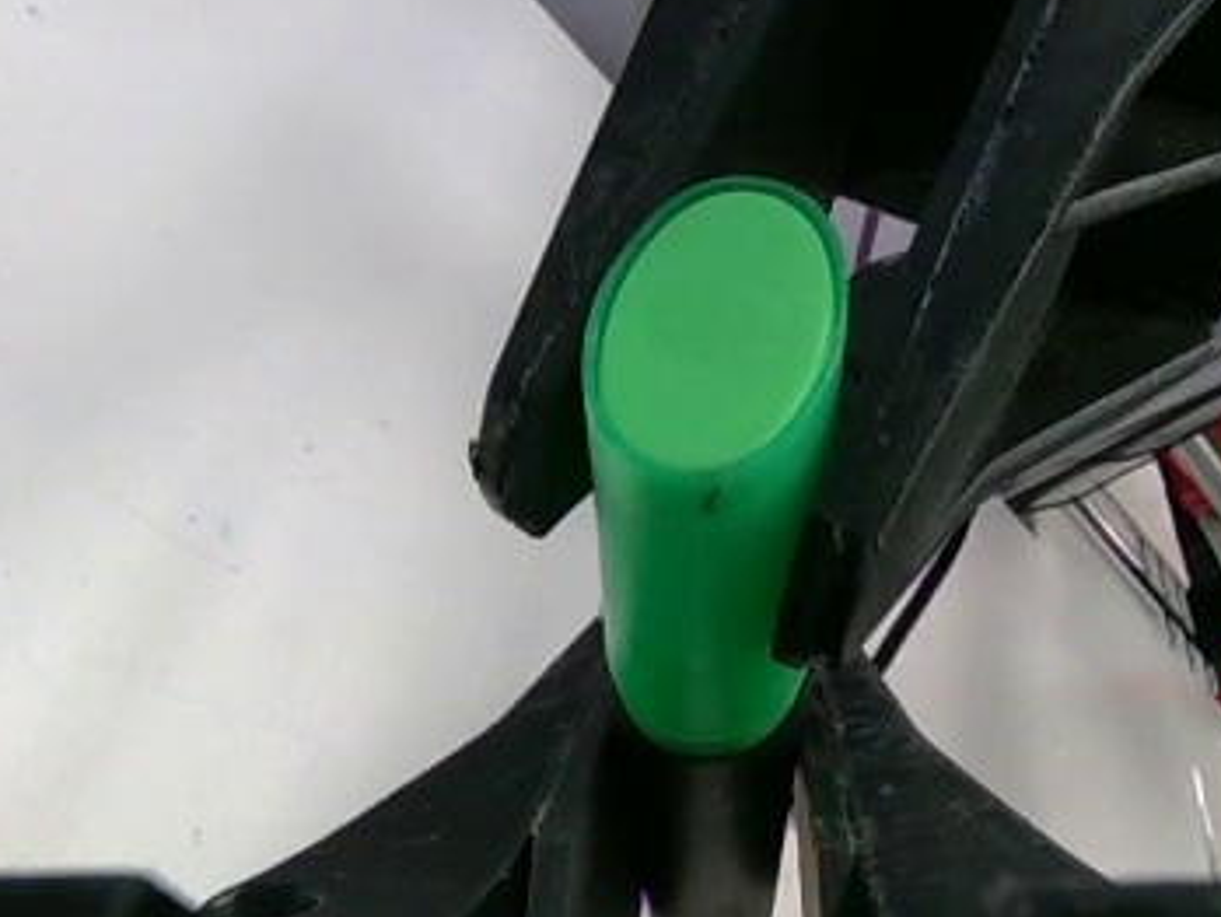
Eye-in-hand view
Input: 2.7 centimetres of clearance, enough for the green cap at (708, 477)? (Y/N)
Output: Y
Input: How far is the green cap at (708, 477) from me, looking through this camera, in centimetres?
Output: 8.3 centimetres
